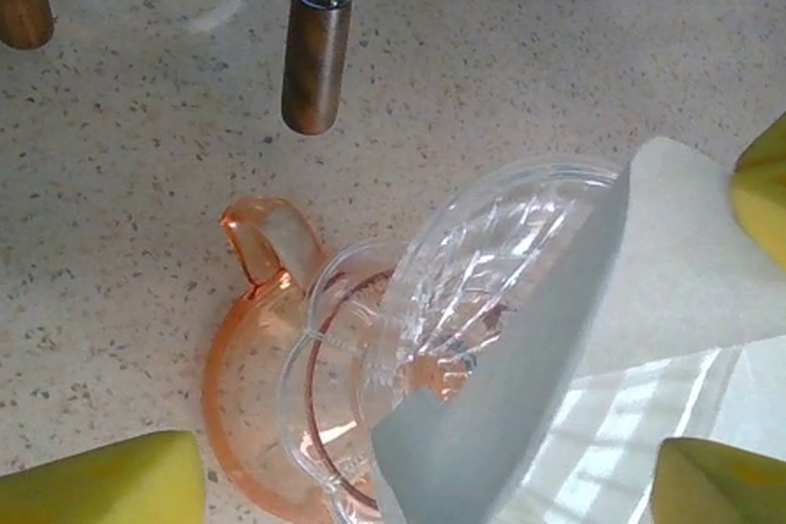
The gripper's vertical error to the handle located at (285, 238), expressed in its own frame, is 31 millimeters down.
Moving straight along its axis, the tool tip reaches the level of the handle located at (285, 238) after 122 millimeters.
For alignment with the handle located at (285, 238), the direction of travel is left.
